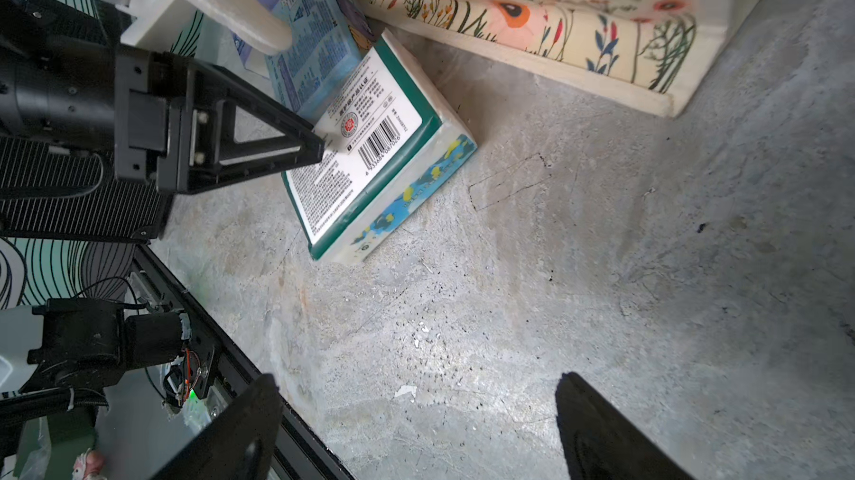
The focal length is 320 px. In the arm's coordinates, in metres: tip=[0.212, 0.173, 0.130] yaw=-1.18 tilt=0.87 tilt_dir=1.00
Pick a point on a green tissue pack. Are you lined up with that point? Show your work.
Green tissue pack: pixel (371, 159)
Where the gripper would land if it went straight down: (528, 337)
Error right in the picture ~ -0.080 m
Error up in the picture ~ 0.106 m
Picture right, in the arm's axes = (cos(yaw), sin(yaw)) = (cos(-1.18), sin(-1.18)) = (0.381, -0.925)
Picture up, in the arm's axes = (-sin(yaw), cos(yaw)) = (0.925, 0.381)
Move = error right * picture right + error up * picture up = -0.080 * (0.381, -0.925) + 0.106 * (0.925, 0.381) = (0.068, 0.114) m
New position = tip + move = (0.212, 0.173) + (0.068, 0.114) = (0.280, 0.287) m
Distance to move = sqrt(0.068**2 + 0.114**2) = 0.133 m
Lined up (within 0.02 m)? 0.133 >= 0.02, so no
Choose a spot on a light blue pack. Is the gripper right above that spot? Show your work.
Light blue pack: pixel (313, 52)
Where the gripper would land if it went straight down: (528, 337)
Error right in the picture ~ -0.150 m
Error up in the picture ~ 0.212 m
Picture right, in the arm's axes = (cos(yaw), sin(yaw)) = (cos(-1.18), sin(-1.18)) = (0.381, -0.925)
Picture up, in the arm's axes = (-sin(yaw), cos(yaw)) = (0.925, 0.381)
Move = error right * picture right + error up * picture up = -0.150 * (0.381, -0.925) + 0.212 * (0.925, 0.381) = (0.139, 0.220) m
New position = tip + move = (0.212, 0.173) + (0.139, 0.220) = (0.351, 0.393) m
Distance to move = sqrt(0.139**2 + 0.220**2) = 0.260 m
Lined up (within 0.02 m)? 0.260 >= 0.02, so no
